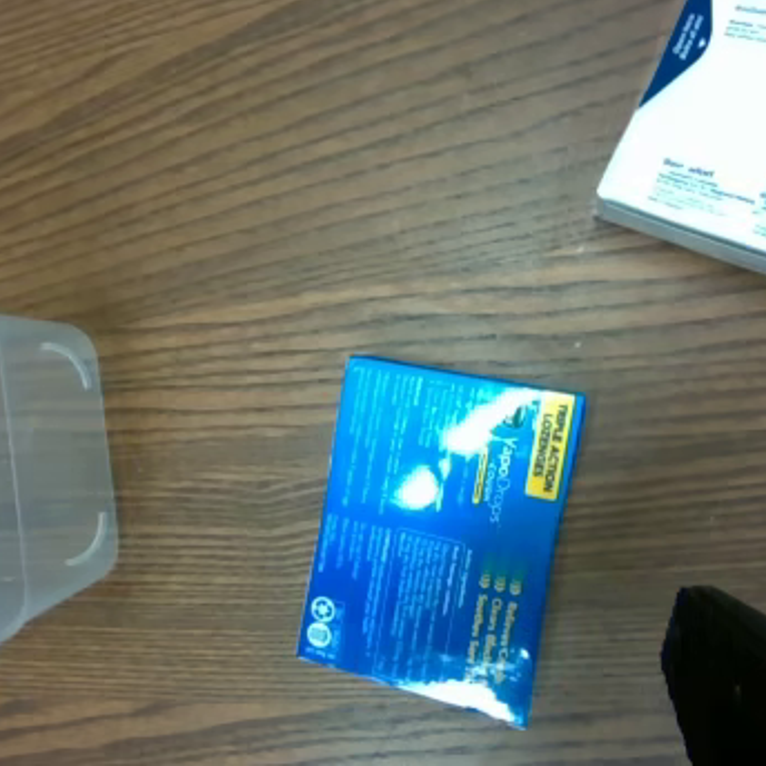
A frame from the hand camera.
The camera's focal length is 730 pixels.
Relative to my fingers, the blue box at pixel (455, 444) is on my right.
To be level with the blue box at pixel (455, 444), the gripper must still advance 138 mm.
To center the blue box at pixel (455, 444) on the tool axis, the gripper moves 47 mm right and 55 mm down.
